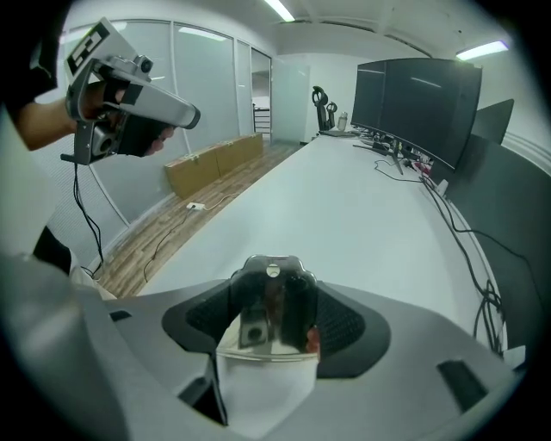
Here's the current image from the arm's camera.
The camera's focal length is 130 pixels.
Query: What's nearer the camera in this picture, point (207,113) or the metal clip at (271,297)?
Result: the metal clip at (271,297)
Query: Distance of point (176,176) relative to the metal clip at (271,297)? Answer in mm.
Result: approximately 1778 millimetres
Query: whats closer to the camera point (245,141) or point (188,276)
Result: point (188,276)
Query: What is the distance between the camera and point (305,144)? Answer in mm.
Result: approximately 3348 millimetres
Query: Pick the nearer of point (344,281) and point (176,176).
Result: point (344,281)
